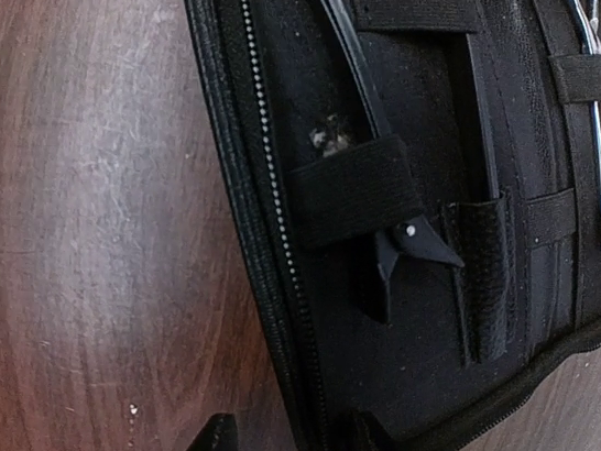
Give me the range from the camera to point (488,361). A rough figure will do.
In this image, the depth of point (488,361) is roughly 11 cm.
Say the depth of point (30,327). A rough figure will do.
Point (30,327) appears at a camera distance of 9 cm.
how far apart point (410,358) and point (244,388)
A rough figure will do.
Measured point to point, point (410,358) and point (244,388) are 5 cm apart.
Camera-to-point (280,252) range? A rough figure will do.
From where the picture was taken, point (280,252) is about 9 cm away.
depth from camera for point (97,417)
A rough figure will do.
Point (97,417) has a depth from the camera of 10 cm.
Can you tell how far point (437,317) is from the camera? A rough figure will do.
Looking through the camera, point (437,317) is about 11 cm away.
